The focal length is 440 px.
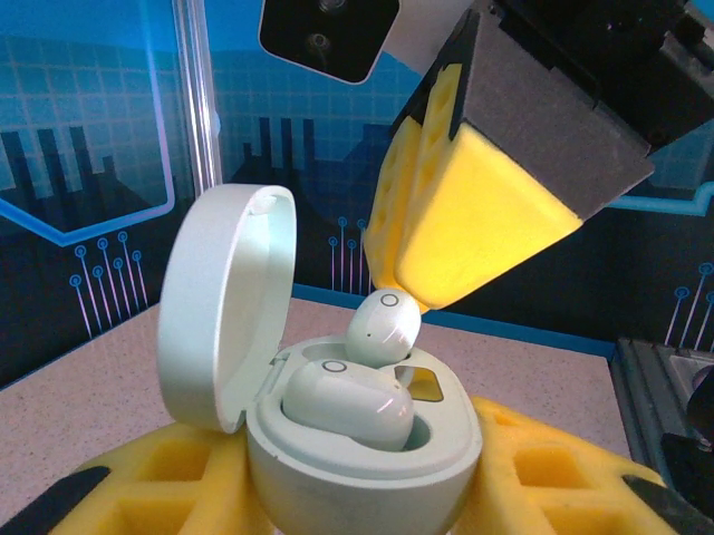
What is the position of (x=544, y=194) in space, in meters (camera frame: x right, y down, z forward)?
(0.040, -0.015, 0.092)

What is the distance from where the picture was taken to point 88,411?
494mm

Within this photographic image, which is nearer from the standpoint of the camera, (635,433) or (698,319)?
(635,433)

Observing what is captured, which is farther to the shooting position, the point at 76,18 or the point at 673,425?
the point at 76,18

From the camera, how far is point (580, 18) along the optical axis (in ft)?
0.37

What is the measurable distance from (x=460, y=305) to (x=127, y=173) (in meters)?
0.58

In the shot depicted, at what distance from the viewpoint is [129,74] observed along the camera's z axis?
650 mm

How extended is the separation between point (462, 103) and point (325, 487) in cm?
8.0

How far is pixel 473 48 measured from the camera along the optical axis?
0.10 meters

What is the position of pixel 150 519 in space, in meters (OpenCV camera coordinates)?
(-0.030, 0.036, 0.061)

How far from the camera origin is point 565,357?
60.4 cm

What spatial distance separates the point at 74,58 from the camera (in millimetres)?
573

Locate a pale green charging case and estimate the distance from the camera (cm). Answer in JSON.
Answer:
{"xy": [368, 464], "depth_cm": 6.4}

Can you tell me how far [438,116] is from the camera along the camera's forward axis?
11.1 centimetres

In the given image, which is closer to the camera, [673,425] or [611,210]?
[673,425]

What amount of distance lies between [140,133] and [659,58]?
0.73 m

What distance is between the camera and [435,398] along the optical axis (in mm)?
85

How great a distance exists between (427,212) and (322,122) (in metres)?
0.66
